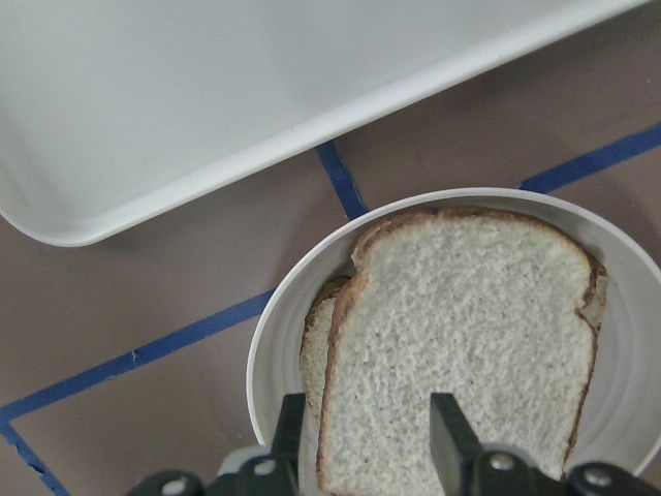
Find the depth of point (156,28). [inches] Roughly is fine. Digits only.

8

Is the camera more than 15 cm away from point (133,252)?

Yes.

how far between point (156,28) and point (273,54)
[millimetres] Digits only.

48

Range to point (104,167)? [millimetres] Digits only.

215

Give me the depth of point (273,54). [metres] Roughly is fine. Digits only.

0.19

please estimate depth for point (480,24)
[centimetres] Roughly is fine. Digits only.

19

